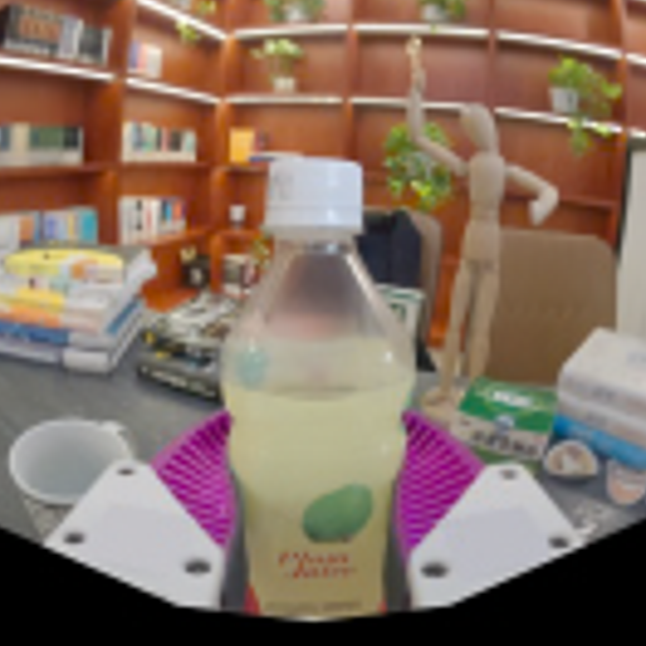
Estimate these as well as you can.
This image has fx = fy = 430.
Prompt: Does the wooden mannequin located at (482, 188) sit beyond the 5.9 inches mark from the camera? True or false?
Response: True

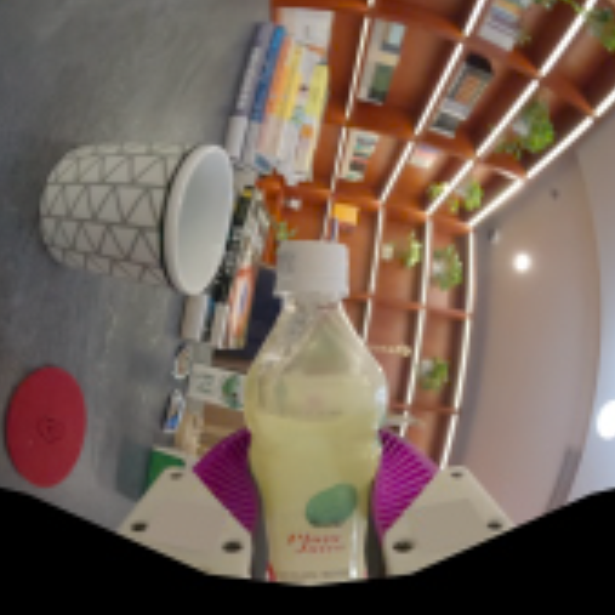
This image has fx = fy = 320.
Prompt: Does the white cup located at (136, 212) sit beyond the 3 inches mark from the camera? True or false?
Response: True

